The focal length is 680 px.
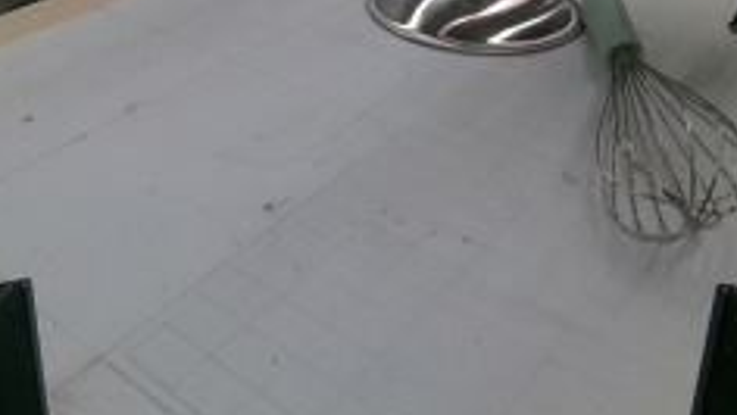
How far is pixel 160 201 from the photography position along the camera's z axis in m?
0.308

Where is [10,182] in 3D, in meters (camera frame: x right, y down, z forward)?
(-0.172, -0.013, 0.312)

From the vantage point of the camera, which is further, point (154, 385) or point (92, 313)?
point (92, 313)

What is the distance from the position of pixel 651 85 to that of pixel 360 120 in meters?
0.176

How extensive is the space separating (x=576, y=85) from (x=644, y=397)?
22.5cm

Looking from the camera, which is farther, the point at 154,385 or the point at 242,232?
the point at 242,232

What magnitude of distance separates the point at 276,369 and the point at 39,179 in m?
0.165

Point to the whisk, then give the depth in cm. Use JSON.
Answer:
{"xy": [663, 145], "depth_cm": 37.2}

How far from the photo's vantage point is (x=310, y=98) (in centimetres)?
39.0

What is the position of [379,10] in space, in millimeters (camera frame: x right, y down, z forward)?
(6, -133, 479)

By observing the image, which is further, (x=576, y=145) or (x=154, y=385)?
(x=576, y=145)

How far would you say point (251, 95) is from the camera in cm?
38.9

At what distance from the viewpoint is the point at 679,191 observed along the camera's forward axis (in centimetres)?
33.9

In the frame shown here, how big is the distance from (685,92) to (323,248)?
0.831 ft

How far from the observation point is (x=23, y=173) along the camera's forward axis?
0.319 m

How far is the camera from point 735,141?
0.379 metres

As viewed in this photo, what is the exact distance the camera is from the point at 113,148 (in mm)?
341

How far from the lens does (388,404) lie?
0.755 ft
